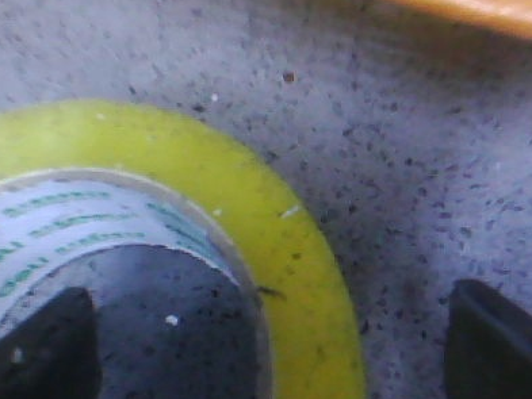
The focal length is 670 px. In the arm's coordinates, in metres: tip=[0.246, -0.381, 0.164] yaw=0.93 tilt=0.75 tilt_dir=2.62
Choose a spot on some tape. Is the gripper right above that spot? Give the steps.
Tape: at (31, 190)
Going straight down, the gripper lands at: (263, 362)
Offset right in the picture ≈ -0.045 m
Offset up in the picture ≈ 0.032 m
Picture right, in the arm's axes = (cos(yaw), sin(yaw)) = (cos(0.93), sin(0.93)) = (0.598, 0.802)
Picture up, in the arm's axes = (-sin(yaw), cos(yaw)) = (-0.802, 0.598)
Move = offset right × picture right + offset up × picture up = -0.045 × (0.598, 0.802) + 0.032 × (-0.802, 0.598) = (-0.053, -0.017) m
New position = tip + move = (0.246, -0.381) + (-0.053, -0.017) = (0.193, -0.398) m
Distance to move = √((-0.053)² + (-0.017)²) = 0.056 m
Lined up (within 0.02 m)? 0.056 ≥ 0.02, so no
